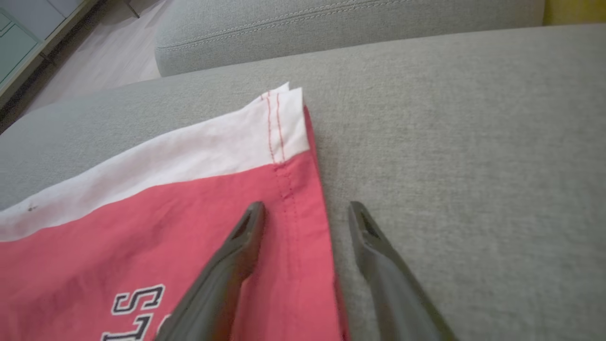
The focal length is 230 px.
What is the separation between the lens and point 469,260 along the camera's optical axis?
8.2 cm

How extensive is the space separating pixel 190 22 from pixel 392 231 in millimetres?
429

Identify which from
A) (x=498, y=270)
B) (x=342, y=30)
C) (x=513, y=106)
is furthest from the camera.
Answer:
(x=342, y=30)

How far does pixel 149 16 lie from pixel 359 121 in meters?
1.98

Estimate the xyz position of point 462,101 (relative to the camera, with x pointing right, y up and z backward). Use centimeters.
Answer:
(8.2, 4.5, -11.8)

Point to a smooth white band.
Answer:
(166,156)

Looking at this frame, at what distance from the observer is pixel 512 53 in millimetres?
129

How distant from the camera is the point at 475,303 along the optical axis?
0.08 m

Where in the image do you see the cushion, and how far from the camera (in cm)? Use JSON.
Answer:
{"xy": [473, 141], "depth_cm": 10.4}

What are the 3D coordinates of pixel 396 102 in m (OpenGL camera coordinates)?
(0.051, 0.048, -0.129)

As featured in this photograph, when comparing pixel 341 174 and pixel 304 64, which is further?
pixel 304 64

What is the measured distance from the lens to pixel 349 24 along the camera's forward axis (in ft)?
0.92

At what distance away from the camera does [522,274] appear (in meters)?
0.08

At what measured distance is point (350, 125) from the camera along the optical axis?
0.13 m

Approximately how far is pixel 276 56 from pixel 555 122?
1.017 ft

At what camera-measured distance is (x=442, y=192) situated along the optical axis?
0.316 ft

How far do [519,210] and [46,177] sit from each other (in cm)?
34.6

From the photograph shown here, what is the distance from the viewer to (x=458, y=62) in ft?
0.44

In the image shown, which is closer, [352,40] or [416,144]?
[416,144]
